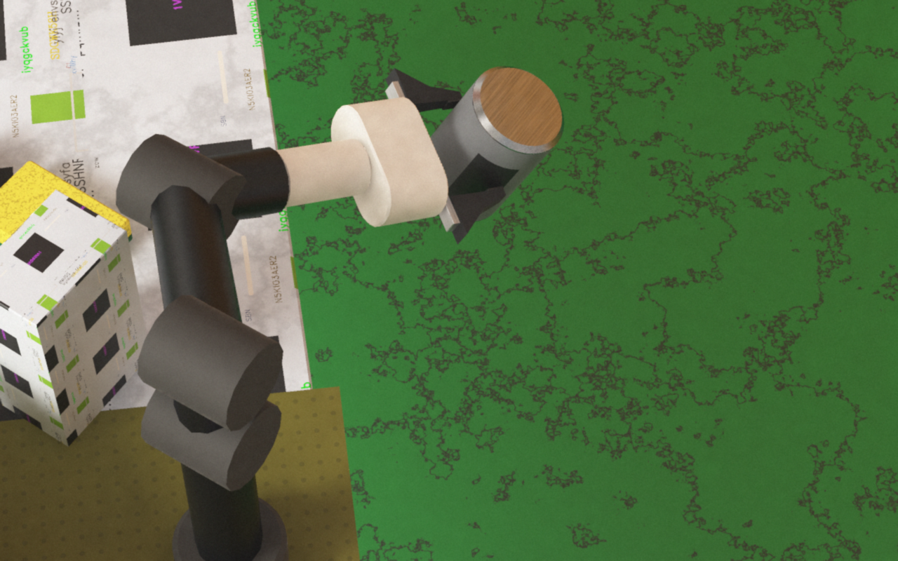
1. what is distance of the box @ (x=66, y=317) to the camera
around 1.47 meters
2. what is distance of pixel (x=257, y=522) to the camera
around 1.46 meters
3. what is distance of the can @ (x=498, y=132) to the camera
around 1.52 meters
